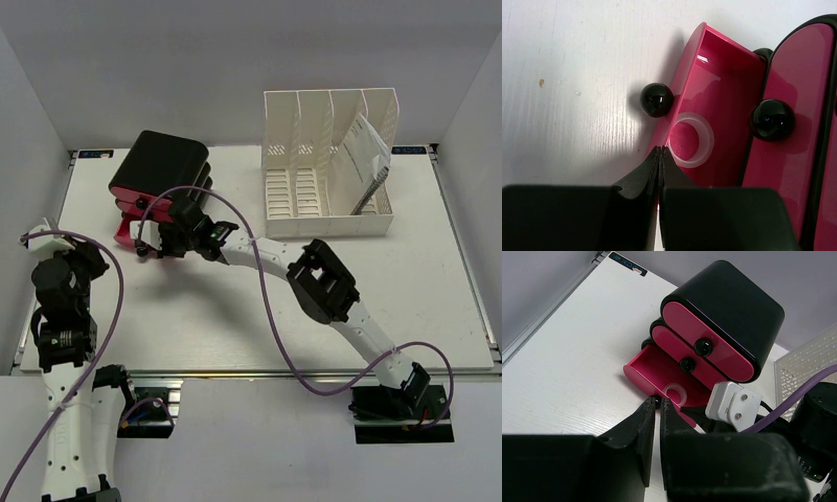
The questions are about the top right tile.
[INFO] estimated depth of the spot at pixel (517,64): 16.4 cm
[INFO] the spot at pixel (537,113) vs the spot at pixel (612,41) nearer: the spot at pixel (537,113)
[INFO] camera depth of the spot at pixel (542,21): 17.4 cm
